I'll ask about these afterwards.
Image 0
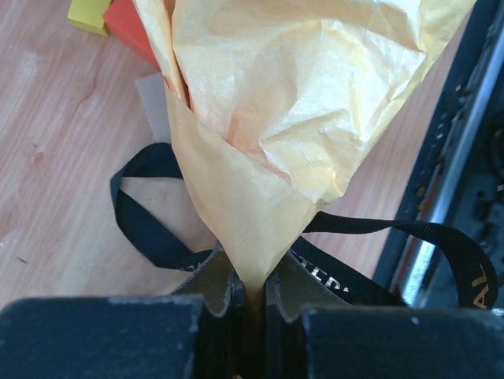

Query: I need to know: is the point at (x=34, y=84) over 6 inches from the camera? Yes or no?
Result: yes
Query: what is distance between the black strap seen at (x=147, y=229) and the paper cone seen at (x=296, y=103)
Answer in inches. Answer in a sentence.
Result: distance from the black strap seen at (x=147, y=229) to the paper cone seen at (x=296, y=103) is roughly 7.3 inches
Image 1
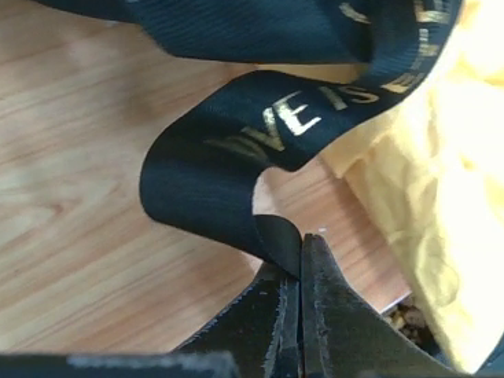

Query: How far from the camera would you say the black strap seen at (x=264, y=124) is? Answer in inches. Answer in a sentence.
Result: The distance from the camera to the black strap seen at (x=264, y=124) is 4.8 inches.
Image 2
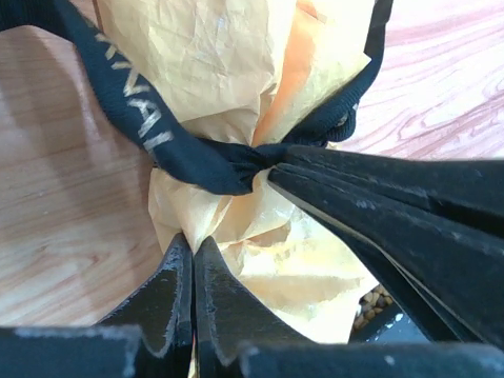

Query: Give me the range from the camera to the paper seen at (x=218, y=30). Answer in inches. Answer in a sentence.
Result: The camera is separated from the paper seen at (x=218, y=30) by 4.4 inches.
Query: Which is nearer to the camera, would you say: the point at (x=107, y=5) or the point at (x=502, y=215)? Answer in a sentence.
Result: Of the point at (x=107, y=5) and the point at (x=502, y=215), the one in front from the camera's view is the point at (x=502, y=215).
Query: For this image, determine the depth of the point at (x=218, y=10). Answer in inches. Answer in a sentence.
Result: Relative to the camera, the point at (x=218, y=10) sits at a depth of 4.3 inches.
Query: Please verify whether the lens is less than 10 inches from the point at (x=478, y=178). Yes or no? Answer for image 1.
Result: yes
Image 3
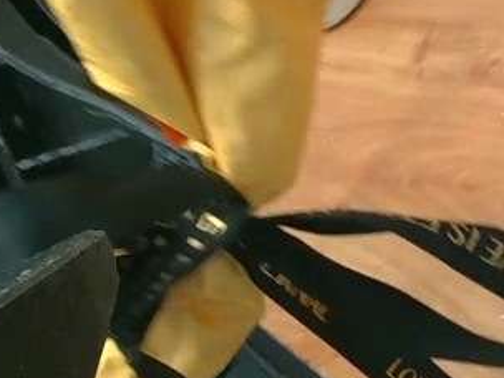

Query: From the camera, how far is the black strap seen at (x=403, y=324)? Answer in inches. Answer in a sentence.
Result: The depth of the black strap seen at (x=403, y=324) is 10.8 inches.
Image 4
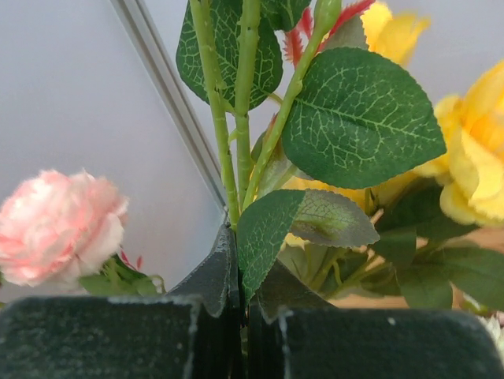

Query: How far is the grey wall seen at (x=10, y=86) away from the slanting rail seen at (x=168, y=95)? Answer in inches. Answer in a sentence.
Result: The grey wall seen at (x=10, y=86) and the slanting rail seen at (x=168, y=95) sit about 10.4 inches from each other.
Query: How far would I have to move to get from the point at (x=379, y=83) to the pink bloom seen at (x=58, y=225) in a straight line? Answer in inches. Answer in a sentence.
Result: A straight line from the point at (x=379, y=83) to the pink bloom seen at (x=58, y=225) would be 6.7 inches long.
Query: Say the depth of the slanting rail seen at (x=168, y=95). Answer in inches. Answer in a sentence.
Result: The slanting rail seen at (x=168, y=95) is at a depth of 22.0 inches.
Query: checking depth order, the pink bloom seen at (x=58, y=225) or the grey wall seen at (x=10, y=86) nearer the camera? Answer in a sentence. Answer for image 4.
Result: Of the pink bloom seen at (x=58, y=225) and the grey wall seen at (x=10, y=86), the camera is closer to the pink bloom.
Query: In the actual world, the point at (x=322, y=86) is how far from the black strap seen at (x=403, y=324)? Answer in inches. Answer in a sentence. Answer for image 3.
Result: The segment joining the point at (x=322, y=86) and the black strap seen at (x=403, y=324) has a length of 18.7 inches.
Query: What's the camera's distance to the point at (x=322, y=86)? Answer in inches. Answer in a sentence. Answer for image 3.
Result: The range from the camera to the point at (x=322, y=86) is 28.5 inches.
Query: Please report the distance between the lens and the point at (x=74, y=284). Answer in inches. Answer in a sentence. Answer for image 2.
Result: The estimated depth of the point at (x=74, y=284) from the camera is 5.6 inches.
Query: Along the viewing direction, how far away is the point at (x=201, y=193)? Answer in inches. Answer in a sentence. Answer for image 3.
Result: The range from the camera to the point at (x=201, y=193) is 9.6 inches.
